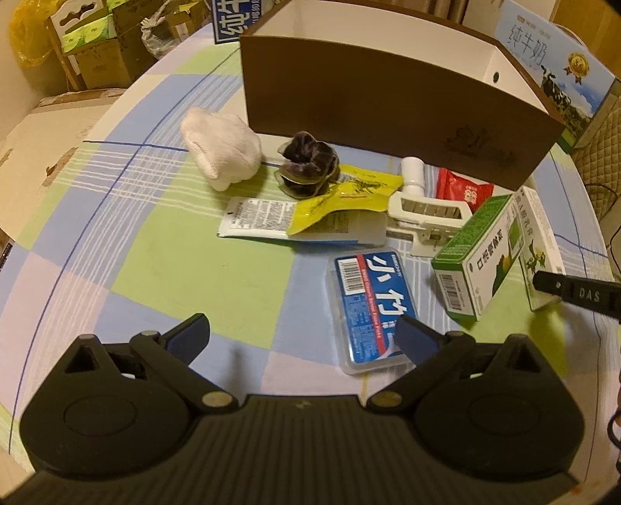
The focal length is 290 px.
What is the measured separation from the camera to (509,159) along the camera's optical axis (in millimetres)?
251

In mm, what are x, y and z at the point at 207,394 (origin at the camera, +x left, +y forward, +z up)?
(24, 62, -36)

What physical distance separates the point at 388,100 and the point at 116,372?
0.278 m

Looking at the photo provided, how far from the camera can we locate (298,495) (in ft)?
0.113

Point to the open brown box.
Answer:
(388, 117)

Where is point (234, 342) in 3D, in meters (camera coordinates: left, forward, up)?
(0.049, 0.196, -0.069)

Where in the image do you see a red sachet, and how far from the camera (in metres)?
(464, 190), 0.253 metres

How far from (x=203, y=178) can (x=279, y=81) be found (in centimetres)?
12.2

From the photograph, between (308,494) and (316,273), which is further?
(316,273)

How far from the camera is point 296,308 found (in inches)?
8.34

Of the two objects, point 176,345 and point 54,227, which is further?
point 54,227

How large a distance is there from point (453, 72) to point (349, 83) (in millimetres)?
96

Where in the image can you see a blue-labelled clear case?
(368, 303)

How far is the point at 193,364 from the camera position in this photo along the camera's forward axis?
18.5 cm

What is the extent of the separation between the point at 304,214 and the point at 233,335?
109mm

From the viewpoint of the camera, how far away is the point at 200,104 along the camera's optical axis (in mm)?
336

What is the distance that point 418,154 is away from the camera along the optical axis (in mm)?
286

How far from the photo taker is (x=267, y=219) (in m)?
0.244

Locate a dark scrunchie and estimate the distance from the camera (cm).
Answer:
(308,163), 23.9 cm

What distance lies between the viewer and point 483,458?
1.39 inches

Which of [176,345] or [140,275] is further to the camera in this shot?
[140,275]

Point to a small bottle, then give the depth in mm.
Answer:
[413, 171], 254 mm

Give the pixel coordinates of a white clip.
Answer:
(427,214)
